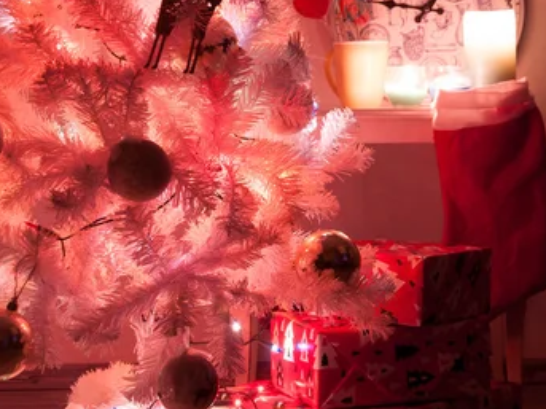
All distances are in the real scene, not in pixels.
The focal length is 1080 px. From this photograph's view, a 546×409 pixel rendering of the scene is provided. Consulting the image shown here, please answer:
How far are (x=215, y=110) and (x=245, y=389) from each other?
26.6 inches

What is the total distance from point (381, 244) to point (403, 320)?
22cm

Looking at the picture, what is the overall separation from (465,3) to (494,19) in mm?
346

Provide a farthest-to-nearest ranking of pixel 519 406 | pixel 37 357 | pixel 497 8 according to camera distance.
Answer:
1. pixel 497 8
2. pixel 519 406
3. pixel 37 357

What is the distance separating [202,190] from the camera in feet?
5.70

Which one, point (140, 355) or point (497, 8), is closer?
point (140, 355)

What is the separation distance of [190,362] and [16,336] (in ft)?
0.90

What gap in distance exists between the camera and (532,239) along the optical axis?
243cm

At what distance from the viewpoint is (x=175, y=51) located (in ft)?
5.94

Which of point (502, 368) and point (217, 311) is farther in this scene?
point (502, 368)

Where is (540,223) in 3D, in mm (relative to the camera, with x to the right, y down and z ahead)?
(605, 43, 2429)

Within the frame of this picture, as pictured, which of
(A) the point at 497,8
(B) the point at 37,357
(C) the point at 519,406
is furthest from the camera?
(A) the point at 497,8

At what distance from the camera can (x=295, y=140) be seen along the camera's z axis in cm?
194

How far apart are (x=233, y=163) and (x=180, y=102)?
0.45 ft

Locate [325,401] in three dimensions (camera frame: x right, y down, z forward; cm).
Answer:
(10, 36, 197)

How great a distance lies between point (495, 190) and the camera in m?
2.45

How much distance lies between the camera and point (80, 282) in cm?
189

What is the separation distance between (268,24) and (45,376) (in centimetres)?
137

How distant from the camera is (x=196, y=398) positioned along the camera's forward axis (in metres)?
1.72

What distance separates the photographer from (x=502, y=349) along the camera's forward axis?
9.44ft

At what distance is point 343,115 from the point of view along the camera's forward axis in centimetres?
195

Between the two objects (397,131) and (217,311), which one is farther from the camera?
(397,131)

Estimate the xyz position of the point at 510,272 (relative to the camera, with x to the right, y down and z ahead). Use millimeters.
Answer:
(537, 155, 2436)
